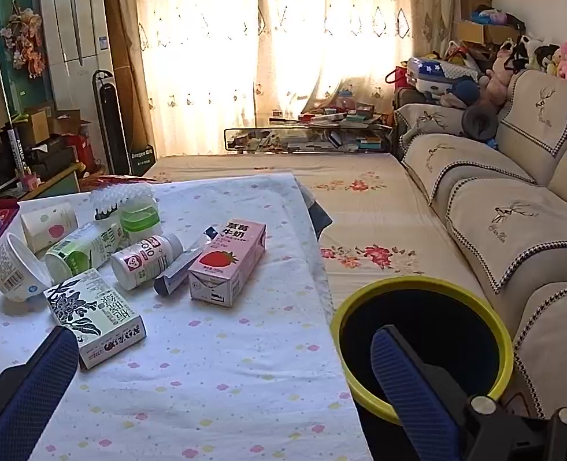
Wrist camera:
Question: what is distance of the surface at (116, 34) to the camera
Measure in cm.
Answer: About 238.9 cm.

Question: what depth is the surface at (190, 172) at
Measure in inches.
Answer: About 91.8 in.

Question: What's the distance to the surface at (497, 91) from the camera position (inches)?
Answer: About 73.4 in.

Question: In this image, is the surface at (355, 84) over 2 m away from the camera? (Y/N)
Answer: Y.

